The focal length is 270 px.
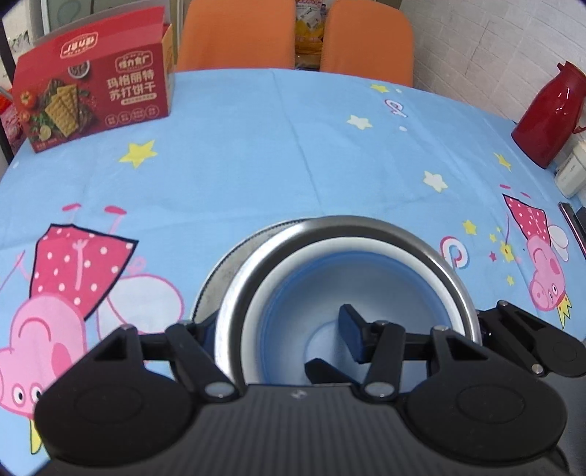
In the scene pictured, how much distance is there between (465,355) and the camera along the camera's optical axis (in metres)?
0.08

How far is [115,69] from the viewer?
0.22 meters

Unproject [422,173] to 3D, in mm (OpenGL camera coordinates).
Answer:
(160, 93, -329)

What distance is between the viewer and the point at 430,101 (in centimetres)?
48.7

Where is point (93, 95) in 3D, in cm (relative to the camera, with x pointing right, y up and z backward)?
(-26.4, 18.7, -23.0)

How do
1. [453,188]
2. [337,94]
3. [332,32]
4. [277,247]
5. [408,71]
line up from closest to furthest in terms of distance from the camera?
[277,247] → [453,188] → [337,94] → [332,32] → [408,71]

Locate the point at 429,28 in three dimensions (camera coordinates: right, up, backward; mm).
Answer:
(572, 964, -835)

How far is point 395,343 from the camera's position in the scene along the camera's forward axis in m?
0.09

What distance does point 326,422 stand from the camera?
5.0cm

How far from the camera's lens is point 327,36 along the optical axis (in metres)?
0.73

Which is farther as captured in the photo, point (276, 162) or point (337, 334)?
point (276, 162)

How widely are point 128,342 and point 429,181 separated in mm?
355

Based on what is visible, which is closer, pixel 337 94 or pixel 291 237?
pixel 291 237

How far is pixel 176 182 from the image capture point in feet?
0.82

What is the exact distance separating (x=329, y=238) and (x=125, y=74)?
1.040ft

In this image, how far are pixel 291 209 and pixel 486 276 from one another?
22.9 centimetres

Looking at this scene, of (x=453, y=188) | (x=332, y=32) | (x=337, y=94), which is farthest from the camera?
(x=332, y=32)

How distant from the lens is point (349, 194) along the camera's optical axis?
280mm

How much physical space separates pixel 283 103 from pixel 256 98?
42 millimetres

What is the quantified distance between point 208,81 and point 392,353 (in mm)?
464

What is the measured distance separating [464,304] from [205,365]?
0.441 feet

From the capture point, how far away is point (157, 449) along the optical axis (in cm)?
3.6

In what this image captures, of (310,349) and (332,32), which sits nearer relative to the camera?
(310,349)
